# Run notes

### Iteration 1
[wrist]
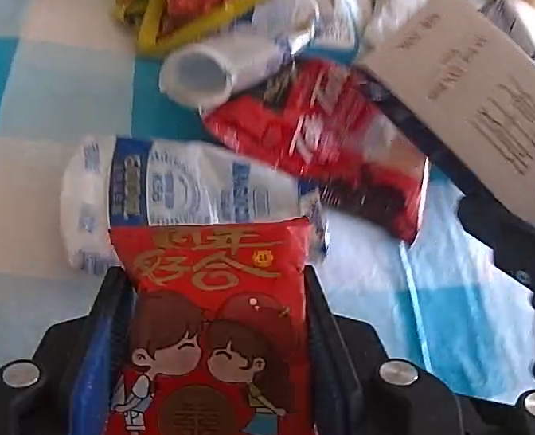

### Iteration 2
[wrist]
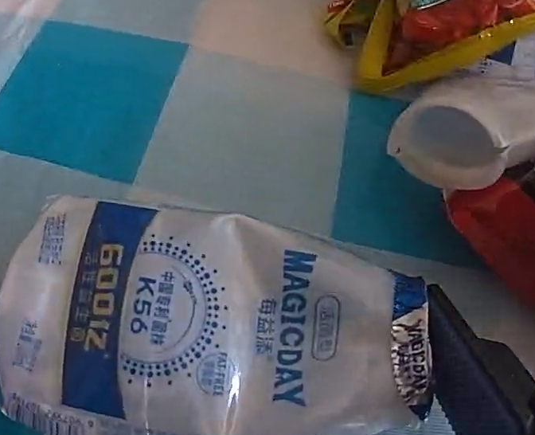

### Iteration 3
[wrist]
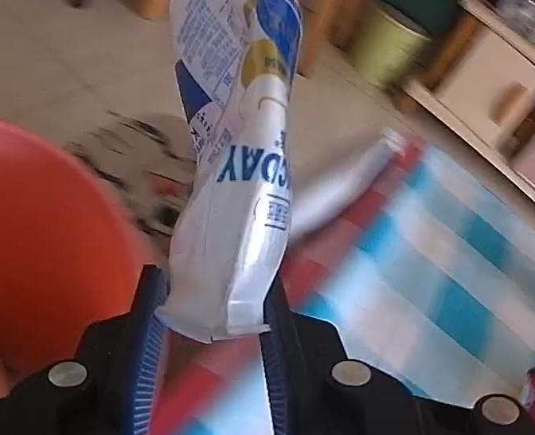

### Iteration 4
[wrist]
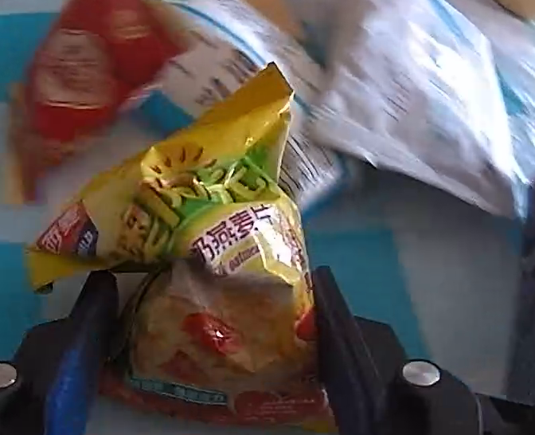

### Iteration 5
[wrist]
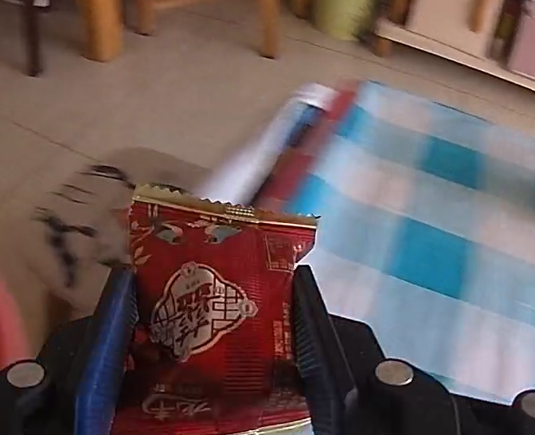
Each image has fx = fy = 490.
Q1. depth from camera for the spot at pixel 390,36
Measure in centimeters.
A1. 139.4

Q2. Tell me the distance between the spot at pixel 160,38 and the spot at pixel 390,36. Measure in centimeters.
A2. 72.4

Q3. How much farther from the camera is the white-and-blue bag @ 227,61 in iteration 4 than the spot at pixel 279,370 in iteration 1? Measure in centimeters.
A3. 4.6

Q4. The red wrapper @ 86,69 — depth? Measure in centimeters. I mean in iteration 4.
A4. 14.0

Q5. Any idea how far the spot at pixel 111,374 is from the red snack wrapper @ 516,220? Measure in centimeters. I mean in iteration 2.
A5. 11.2

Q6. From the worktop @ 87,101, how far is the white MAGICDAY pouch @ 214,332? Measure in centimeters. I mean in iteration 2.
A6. 8.8

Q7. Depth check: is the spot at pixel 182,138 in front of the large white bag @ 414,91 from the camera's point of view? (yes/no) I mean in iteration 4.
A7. yes

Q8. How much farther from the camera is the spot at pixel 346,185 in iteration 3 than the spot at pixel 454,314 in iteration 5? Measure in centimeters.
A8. 8.2

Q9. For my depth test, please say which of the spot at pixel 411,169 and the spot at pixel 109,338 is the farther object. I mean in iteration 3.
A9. spot at pixel 411,169

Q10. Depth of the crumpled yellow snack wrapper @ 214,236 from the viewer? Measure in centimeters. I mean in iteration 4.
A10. 9.7

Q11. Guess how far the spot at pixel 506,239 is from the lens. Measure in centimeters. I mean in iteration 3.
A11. 45.3

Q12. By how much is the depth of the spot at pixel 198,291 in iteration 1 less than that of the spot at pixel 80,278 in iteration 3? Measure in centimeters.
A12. 12.4

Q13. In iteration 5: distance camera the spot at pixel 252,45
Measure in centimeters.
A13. 145.7

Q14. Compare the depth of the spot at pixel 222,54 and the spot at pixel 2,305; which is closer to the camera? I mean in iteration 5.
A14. spot at pixel 2,305

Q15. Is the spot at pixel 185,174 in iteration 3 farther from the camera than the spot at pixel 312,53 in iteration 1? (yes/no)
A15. yes

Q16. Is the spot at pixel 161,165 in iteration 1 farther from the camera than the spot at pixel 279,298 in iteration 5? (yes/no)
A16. yes

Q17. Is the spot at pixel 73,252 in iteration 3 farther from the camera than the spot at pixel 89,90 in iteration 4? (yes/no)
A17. yes

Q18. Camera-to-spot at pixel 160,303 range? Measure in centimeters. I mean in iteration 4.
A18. 9.8

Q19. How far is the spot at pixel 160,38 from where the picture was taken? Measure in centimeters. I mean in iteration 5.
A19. 145.3

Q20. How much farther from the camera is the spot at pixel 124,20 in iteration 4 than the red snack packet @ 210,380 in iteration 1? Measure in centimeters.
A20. 4.4

